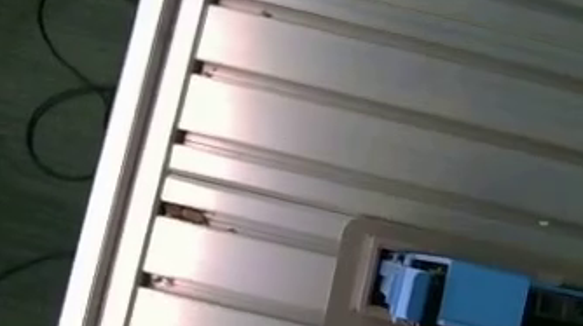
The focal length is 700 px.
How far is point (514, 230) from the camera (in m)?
0.382
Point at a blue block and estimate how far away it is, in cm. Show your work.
Pixel: (486, 300)
Endpoints: (444, 292), (522, 310)
Size in pixels = sqrt((522 - 444)^2 + (310 - 292)^2) = 80 px
Actual size: about 2.5 cm
Distance from the camera = focal length * actual size / size in pixels = 700 * 2.5 / 80 = 21.9 cm
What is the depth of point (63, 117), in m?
1.208
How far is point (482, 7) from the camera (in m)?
0.388
